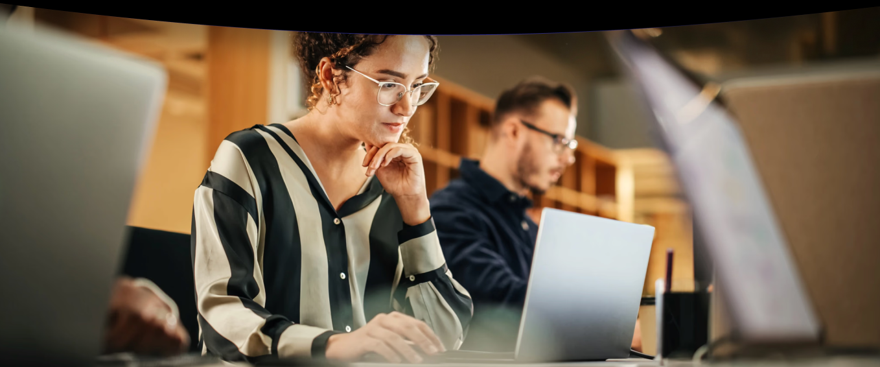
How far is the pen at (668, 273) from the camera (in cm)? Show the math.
Edges: (670, 248), (668, 293)
Physical size across the line of sight ≈ 8.6 cm
Apparent size = √((670 - 668)² + (293 - 248)²) = 45 px
Focal length ≈ 670 px
Depth = focal length × physical size / apparent size = 670 × 8.6 / 45 = 128.0 cm
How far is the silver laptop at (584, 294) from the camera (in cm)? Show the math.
Edges: (599, 216), (571, 360)
Physical size across the line of sight ≈ 28.0 cm
Apparent size = √((599 - 571)² + (360 - 216)²) = 147 px
Depth = focal length × physical size / apparent size = 670 × 28.0 / 147 = 127.6 cm
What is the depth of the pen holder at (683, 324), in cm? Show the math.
Edges: (684, 292), (684, 356)
Physical size across the line of sight ≈ 12.3 cm
Apparent size = 356 - 292 = 64 px
Depth = focal length × physical size / apparent size = 670 × 12.3 / 64 = 128.8 cm
